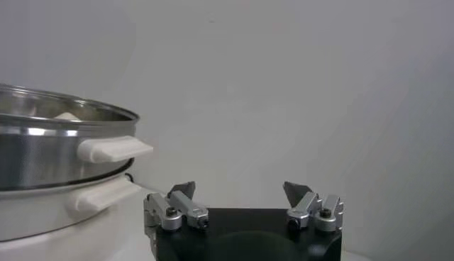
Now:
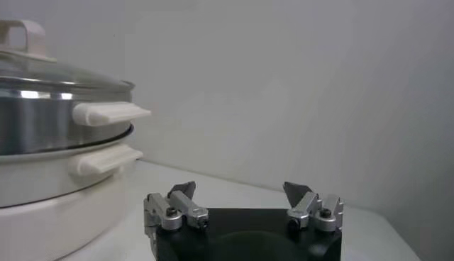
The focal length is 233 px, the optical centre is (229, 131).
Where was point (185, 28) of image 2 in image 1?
[192, 60]
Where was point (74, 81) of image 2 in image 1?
[81, 120]
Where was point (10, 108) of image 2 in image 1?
[16, 145]
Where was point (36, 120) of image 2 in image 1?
[40, 157]
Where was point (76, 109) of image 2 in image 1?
[81, 146]
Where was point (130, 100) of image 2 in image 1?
[133, 134]
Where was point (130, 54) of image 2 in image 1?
[137, 80]
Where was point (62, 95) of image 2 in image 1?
[68, 132]
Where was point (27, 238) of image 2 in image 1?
out of view
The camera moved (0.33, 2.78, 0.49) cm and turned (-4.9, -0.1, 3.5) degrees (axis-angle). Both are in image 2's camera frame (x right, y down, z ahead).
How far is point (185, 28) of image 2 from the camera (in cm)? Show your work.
In image 1: (192, 60)
Lens distortion: small
With the camera's turn undone = (192, 60) rotated by (4.9, 0.1, -3.5) degrees = (186, 40)
Parallax in y = 40 - 28 = 12 px
Pixels from centre = 40 - 131 = -91 px
Depth = (focal length * move down - pixels from centre * move ahead) / parallax = (233 * 2.78 - (-91) * 0.49) / 12 = (647.74 - (-44.59)) / 12 = 692.33 / 12 = 57.7 cm
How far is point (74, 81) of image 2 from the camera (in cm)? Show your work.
In image 1: (81, 120)
Lens distortion: small
With the camera's turn undone = (81, 120) rotated by (4.9, 0.1, -3.5) degrees = (80, 109)
Parallax in y = 109 - 81 = 28 px
Pixels from centre = 109 - 131 = -22 px
Depth = (focal length * move down - pixels from centre * move ahead) / parallax = (233 * 2.78 - (-22) * 0.49) / 28 = (647.74 - (-10.78)) / 28 = 658.52 / 28 = 23.5 cm
